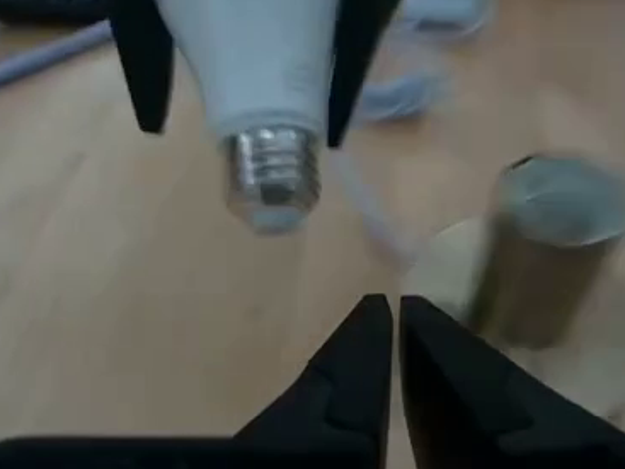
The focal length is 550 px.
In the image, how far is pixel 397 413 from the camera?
203 millimetres

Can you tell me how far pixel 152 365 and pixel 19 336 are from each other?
6.0 cm

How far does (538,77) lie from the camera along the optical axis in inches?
13.60

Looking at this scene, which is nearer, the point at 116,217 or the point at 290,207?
the point at 290,207

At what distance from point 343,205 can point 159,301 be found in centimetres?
9.9

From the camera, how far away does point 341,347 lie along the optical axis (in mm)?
81

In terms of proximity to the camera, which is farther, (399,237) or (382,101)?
(382,101)

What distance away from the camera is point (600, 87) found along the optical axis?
1.100 ft

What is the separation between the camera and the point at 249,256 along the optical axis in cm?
25.8

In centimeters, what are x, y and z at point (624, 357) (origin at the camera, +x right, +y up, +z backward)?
(12.4, -4.9, -21.3)

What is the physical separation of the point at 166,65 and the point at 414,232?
14.8 centimetres

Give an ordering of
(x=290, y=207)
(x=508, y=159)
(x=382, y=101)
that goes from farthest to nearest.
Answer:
(x=382, y=101) > (x=508, y=159) > (x=290, y=207)

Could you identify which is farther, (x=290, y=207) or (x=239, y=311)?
(x=239, y=311)

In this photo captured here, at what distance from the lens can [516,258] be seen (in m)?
0.175

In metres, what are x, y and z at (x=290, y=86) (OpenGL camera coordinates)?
(-0.005, 0.033, -0.123)

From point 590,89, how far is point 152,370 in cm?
30.0

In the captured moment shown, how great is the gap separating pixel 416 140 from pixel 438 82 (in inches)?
2.38

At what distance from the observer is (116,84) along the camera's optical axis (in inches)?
14.13

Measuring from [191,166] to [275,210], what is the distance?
0.621 feet

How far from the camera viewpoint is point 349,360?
0.249 feet

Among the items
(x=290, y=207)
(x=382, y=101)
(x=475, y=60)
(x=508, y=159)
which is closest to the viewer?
(x=290, y=207)

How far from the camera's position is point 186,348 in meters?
0.228

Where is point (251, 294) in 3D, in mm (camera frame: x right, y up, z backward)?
(-26, -26, -244)
